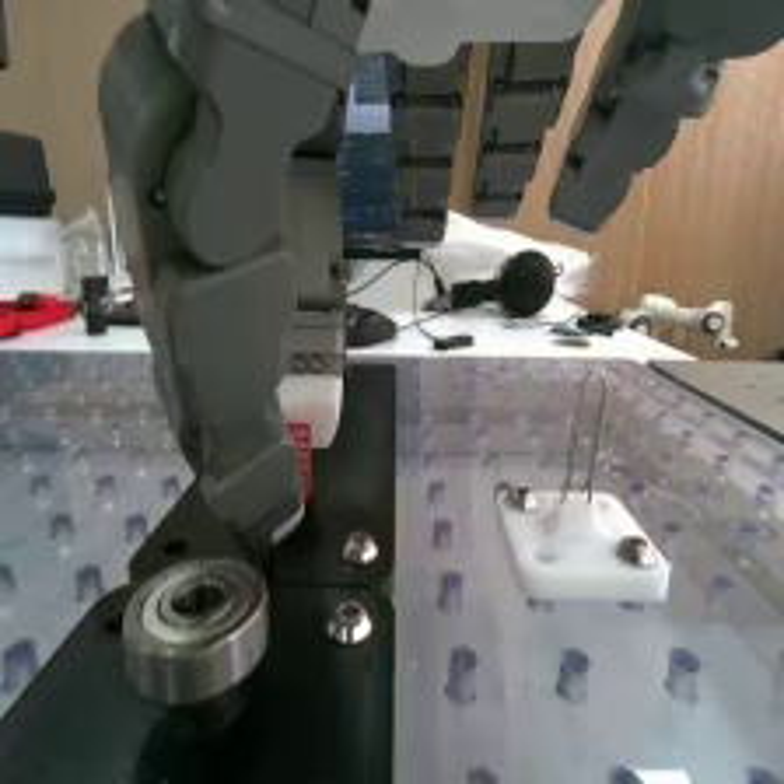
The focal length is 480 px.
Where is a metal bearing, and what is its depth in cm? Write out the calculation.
Pixel: (194, 631)
Edges: (124, 633), (267, 633)
Size in pixels = 267 - 124 = 143 px
Real size ≈ 2.3 cm
Distance = focal length × real size / size in pixels = 480 × 2.3 / 143 = 7.7 cm
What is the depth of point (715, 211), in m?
2.582
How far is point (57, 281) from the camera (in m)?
1.214
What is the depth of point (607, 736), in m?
0.092
